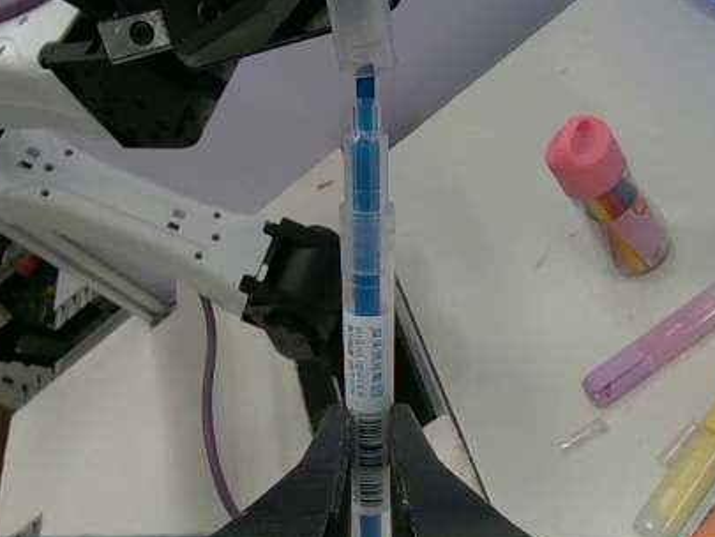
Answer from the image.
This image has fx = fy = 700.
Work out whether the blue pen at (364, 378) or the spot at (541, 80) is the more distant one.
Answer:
the spot at (541, 80)
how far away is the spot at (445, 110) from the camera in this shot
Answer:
about 740 mm
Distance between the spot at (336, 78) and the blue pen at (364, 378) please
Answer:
about 662 mm
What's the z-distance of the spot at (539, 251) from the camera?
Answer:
about 555 mm
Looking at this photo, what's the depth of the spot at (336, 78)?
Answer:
about 755 mm
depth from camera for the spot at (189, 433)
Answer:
about 702 mm
